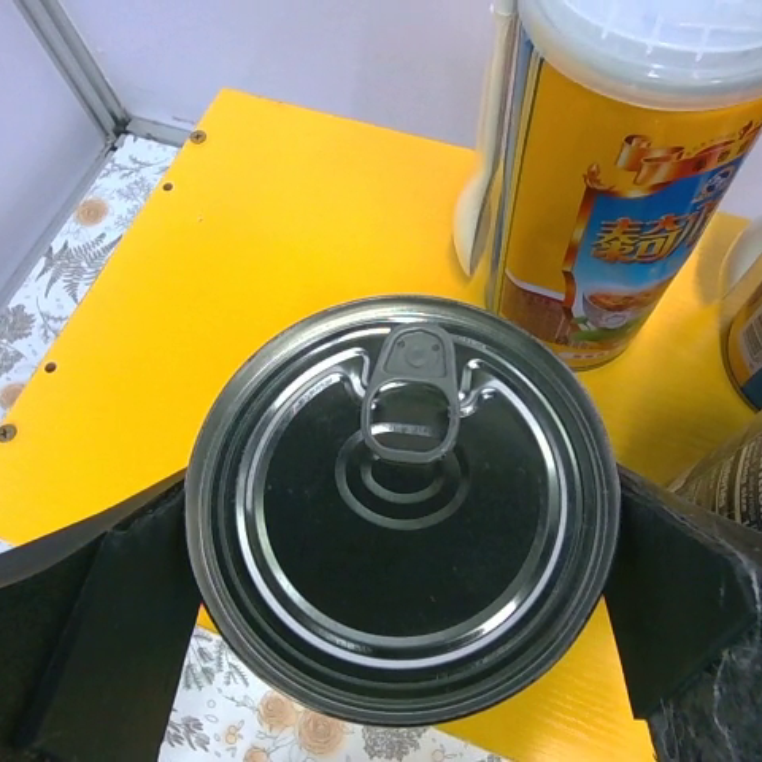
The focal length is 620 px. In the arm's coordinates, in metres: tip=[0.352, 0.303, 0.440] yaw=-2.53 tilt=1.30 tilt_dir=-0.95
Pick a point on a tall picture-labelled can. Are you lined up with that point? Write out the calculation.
Tall picture-labelled can: at (642, 102)
Going straight down, the gripper lands at: (402, 465)
Offset right in the picture ≈ 0.052 m
Offset up in the picture ≈ 0.062 m
Picture right, in the arm's axes = (cos(yaw), sin(yaw)) = (cos(-2.53), sin(-2.53)) = (-0.819, -0.574)
Picture up, in the arm's axes = (-sin(yaw), cos(yaw)) = (0.574, -0.819)
Move = offset right · picture right + offset up · picture up = 0.052 · (-0.819, -0.574) + 0.062 · (0.574, -0.819) = (-0.007, -0.081) m
Goal = tip + move = (0.352, 0.303) + (-0.007, -0.081) = (0.345, 0.222) m
Distance to move = √((-0.007)² + (-0.081)²) = 0.081 m
Lined up (within 0.02 m)? 0.081 ≥ 0.02, so no
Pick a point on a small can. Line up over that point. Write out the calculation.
Small can: at (402, 483)
Going straight down, the gripper lands at: (402, 465)
Offset right in the picture ≈ 0.002 m
Offset up in the picture ≈ -0.015 m
Picture right, in the arm's axes = (cos(yaw), sin(yaw)) = (cos(-2.53), sin(-2.53)) = (-0.819, -0.574)
Picture up, in the arm's axes = (-sin(yaw), cos(yaw)) = (0.574, -0.819)
Move = offset right · picture right + offset up · picture up = 0.002 · (-0.819, -0.574) + (-0.015) · (0.574, -0.819) = (-0.010, 0.011) m
Goal = tip + move = (0.352, 0.303) + (-0.010, 0.011) = (0.342, 0.314) m
Distance to move = √((-0.010)² + 0.011²) = 0.015 m
Lined up to begin with (within 0.02 m)? 0.015 < 0.02, so yes
